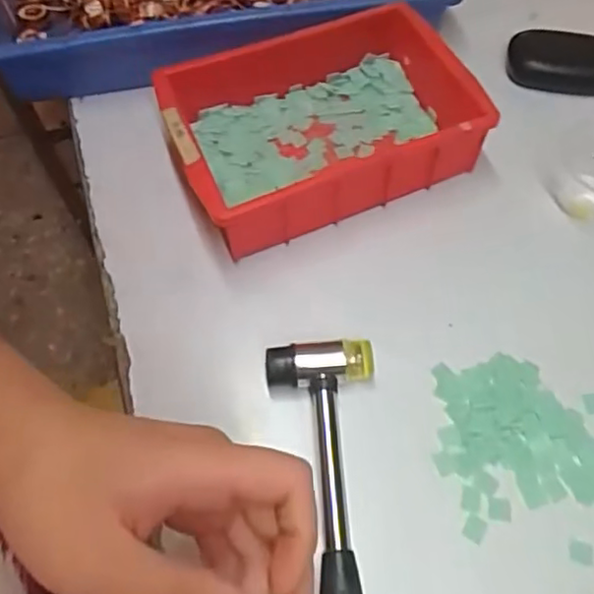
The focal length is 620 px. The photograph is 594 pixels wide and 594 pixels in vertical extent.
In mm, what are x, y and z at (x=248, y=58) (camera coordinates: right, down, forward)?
(-34, -166, 412)

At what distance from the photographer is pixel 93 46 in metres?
0.426

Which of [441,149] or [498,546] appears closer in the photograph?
[498,546]

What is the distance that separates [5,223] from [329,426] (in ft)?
3.554

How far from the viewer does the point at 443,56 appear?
39.9 centimetres

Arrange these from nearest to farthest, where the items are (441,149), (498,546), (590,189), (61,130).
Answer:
(498,546) → (441,149) → (590,189) → (61,130)

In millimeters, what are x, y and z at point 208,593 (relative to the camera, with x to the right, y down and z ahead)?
(-28, 95, 232)

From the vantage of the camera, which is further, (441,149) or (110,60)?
(110,60)

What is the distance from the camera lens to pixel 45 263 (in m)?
1.248

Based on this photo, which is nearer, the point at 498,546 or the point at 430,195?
the point at 498,546

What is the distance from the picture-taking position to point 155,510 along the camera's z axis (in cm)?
23.9

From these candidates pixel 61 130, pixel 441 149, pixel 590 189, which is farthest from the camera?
pixel 61 130

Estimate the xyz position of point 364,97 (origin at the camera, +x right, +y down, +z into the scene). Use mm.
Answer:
(52, -155, 458)

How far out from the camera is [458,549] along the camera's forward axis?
0.338 m

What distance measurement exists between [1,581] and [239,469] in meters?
0.100

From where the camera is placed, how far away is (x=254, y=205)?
35.8 cm

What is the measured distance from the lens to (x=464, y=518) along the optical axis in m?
0.344

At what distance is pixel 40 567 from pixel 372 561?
0.167 metres

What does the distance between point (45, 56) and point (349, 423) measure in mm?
317

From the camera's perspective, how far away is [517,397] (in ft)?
1.200

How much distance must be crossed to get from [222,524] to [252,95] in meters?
0.293

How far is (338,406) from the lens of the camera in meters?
0.361

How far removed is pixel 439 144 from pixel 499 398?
15.4cm
